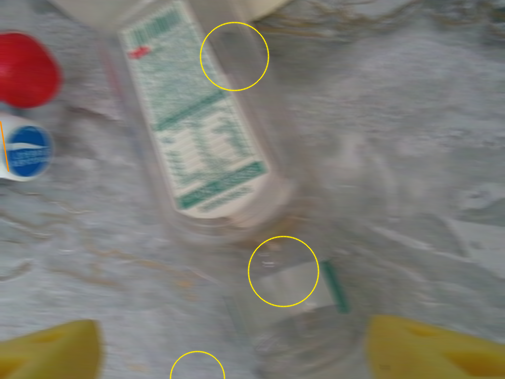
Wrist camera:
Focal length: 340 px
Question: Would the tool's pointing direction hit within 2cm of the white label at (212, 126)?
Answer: no

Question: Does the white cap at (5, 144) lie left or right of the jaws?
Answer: The answer is left.

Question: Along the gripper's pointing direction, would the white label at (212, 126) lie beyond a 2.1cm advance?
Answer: yes

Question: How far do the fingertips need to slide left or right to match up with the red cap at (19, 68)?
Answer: About 9.8cm left.

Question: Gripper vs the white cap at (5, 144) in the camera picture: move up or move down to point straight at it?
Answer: Up, in its own frame.

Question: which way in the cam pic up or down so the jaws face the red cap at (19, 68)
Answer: In the picture, up.

